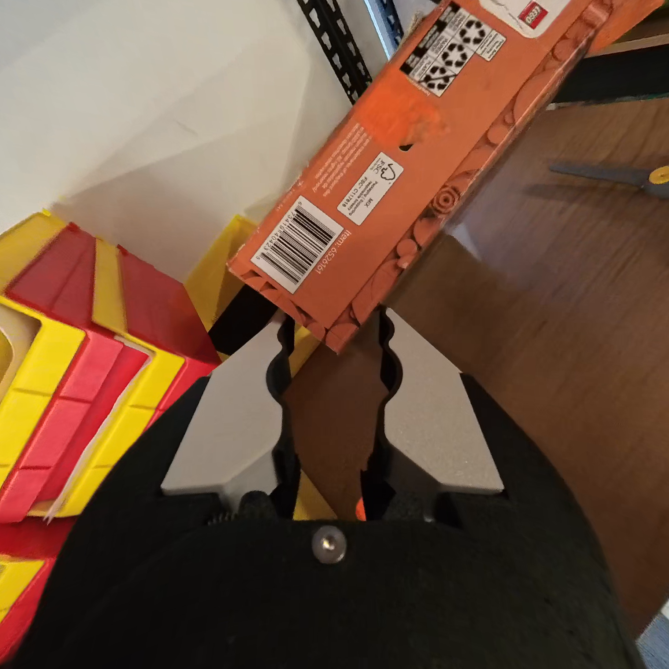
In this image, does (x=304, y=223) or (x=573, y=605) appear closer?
(x=573, y=605)

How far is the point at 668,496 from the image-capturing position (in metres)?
0.18

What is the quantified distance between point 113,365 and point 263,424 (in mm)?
245

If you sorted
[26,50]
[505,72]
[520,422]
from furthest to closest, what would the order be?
[26,50] > [520,422] > [505,72]

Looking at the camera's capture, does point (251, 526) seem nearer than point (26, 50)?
Yes

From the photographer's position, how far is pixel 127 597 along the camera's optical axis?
4.4cm

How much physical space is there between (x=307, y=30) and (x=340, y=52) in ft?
0.19

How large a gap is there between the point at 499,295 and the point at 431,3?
2.036 feet

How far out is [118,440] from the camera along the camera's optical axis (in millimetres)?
286

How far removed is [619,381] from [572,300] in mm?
78

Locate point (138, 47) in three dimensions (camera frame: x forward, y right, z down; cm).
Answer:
(38.9, -25.0, -36.6)

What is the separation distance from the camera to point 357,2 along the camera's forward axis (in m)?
0.49

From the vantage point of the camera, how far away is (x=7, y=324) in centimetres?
20.6

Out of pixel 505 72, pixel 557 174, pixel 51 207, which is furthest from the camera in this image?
pixel 51 207

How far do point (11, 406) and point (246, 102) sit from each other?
50.0 cm

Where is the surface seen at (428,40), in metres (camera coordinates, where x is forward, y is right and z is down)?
(0.120, 0.038, -0.117)

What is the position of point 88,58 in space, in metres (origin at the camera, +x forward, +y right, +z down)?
(0.371, -0.299, -0.336)

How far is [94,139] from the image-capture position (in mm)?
406

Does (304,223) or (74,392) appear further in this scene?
(74,392)

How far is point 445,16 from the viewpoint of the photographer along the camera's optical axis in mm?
118

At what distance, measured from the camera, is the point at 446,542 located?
0.162ft

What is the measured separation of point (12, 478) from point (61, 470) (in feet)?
0.10

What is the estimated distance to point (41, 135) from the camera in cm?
37.9
